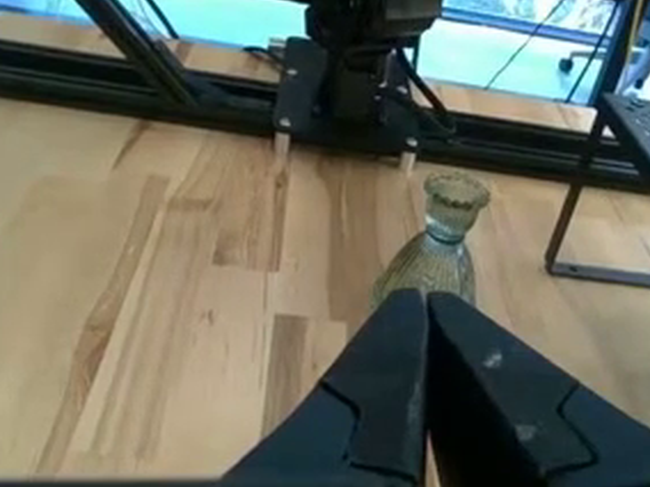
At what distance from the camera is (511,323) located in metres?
0.480

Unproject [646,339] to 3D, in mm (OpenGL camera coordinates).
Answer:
(214, -64, -489)

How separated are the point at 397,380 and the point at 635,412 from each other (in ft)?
1.327

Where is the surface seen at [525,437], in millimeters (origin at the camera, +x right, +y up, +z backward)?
(17, -17, -65)

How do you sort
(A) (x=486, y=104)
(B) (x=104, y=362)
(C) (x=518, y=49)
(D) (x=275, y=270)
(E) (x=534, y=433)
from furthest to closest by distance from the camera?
(C) (x=518, y=49) > (A) (x=486, y=104) > (D) (x=275, y=270) > (B) (x=104, y=362) > (E) (x=534, y=433)

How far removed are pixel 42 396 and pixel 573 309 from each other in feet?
1.092

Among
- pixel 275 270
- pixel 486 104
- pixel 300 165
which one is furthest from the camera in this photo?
pixel 486 104

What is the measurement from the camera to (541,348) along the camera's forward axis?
466 mm

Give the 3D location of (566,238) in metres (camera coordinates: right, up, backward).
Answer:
(0.189, 0.004, -0.573)

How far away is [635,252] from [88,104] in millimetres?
457

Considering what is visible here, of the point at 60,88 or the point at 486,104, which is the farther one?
the point at 486,104

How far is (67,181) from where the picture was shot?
53.0 cm

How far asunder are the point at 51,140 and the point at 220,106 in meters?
0.136

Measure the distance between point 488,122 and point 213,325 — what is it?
0.368 meters

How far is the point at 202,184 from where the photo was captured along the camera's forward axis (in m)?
0.556

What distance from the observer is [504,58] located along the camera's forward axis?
10.656 ft

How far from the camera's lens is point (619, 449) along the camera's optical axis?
62 mm

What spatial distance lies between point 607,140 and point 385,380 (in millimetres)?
648

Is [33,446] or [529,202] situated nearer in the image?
[33,446]

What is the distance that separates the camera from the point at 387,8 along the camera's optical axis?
54.6 cm

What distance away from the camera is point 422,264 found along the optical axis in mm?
453

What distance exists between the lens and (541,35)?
3442 mm

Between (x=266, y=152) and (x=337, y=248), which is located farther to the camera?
(x=266, y=152)
